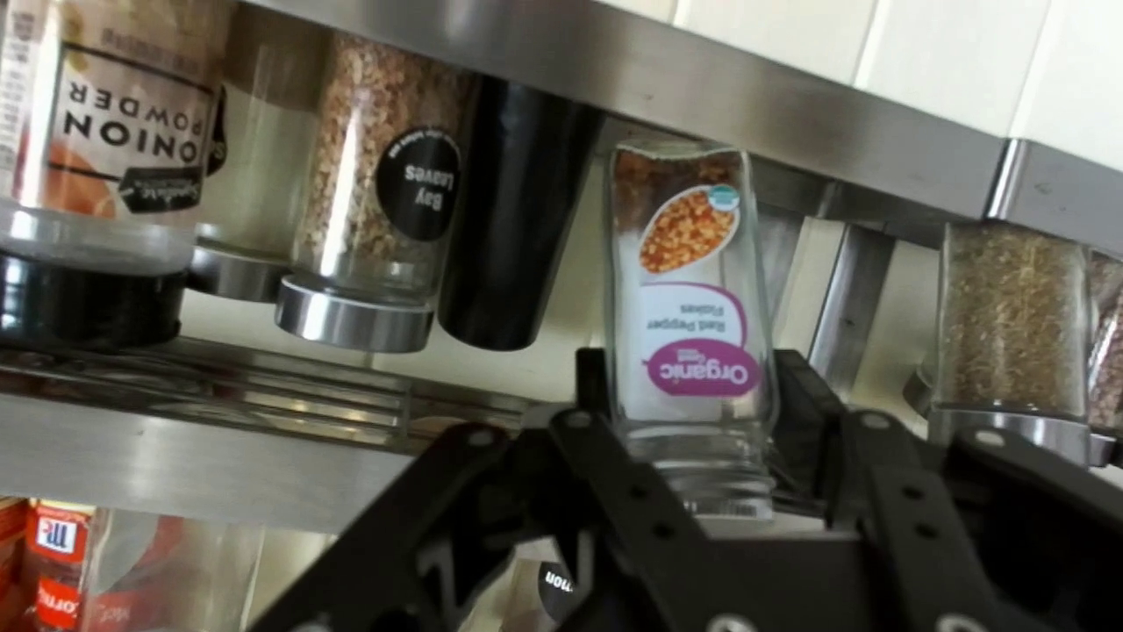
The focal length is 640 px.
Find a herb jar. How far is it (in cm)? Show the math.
Location: (383, 185)
Opposite edges: (308, 182), (453, 212)
Apparent size = sqrt((453 - 308)^2 + (212 - 182)^2) = 148 px
True size: about 4.0 cm
Distance = focal length * true size / apparent size = 640 * 4.0 / 148 = 17.3 cm
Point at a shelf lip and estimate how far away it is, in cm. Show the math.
Location: (138, 462)
Opposite edges: (192, 517), (206, 424)
Apparent size = sqrt((206 - 192)^2 + (517 - 424)^2) = 94 px
True size: about 2.4 cm
Distance = focal length * true size / apparent size = 640 * 2.4 / 94 = 16.3 cm
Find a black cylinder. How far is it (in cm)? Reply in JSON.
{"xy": [536, 130], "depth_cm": 18.8}
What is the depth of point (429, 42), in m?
0.152
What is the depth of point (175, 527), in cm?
17.7
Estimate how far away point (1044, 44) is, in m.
0.279
